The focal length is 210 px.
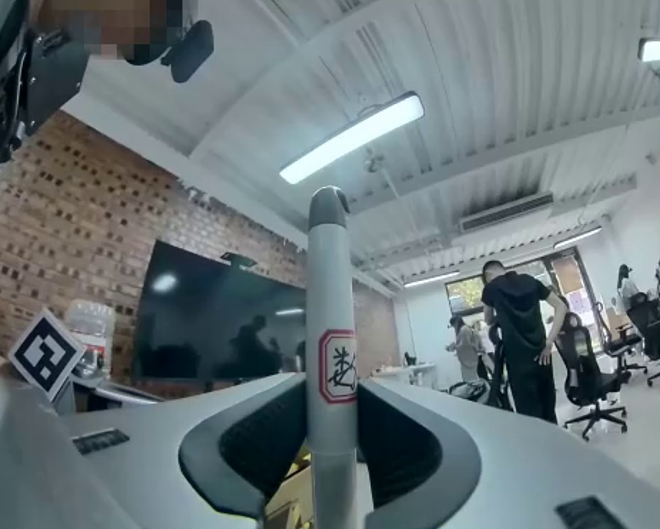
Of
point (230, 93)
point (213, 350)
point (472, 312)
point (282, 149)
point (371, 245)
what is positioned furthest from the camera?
point (472, 312)

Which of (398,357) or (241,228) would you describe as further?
(398,357)

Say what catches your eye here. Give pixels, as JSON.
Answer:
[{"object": "grey pole", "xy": [330, 325]}]

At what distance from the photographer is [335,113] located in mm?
1663

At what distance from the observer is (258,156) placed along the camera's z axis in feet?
6.702

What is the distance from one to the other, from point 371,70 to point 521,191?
288.8 centimetres

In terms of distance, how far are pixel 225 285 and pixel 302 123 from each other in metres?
1.551

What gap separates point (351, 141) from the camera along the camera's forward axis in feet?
4.879

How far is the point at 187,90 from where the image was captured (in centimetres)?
128.9

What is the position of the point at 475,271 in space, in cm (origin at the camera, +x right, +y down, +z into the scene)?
(351.0, 18.6, 458.7)

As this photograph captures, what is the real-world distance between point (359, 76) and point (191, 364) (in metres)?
2.298

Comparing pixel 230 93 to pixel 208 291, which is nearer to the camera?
pixel 208 291

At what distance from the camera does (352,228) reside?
341.9 cm

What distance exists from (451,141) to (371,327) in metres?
3.468

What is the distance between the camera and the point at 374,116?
4.222 ft

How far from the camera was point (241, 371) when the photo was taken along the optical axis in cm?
126.1

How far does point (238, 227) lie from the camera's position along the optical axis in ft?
6.875

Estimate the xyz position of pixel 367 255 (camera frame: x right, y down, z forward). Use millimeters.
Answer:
(763, -176, 4368)
